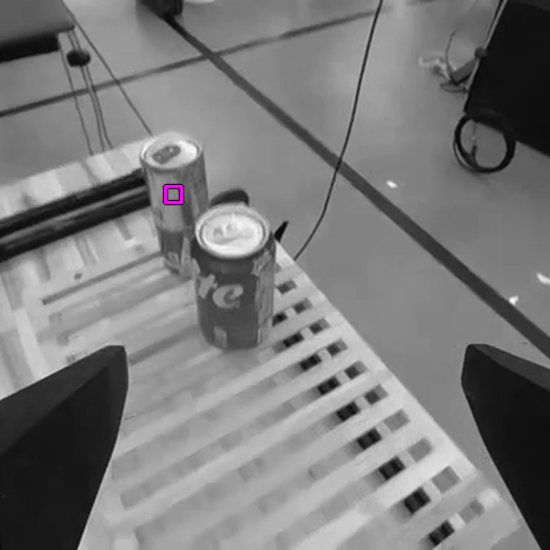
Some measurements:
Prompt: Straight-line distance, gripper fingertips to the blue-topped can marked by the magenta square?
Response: Approximately 13.2 inches.

